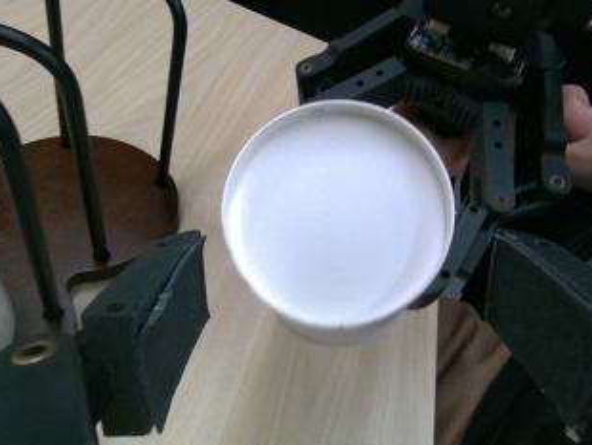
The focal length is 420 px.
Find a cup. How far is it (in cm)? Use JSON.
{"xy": [337, 211], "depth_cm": 9.5}
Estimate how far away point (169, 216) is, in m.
0.248
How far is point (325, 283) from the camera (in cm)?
9.2
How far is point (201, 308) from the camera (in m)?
0.099
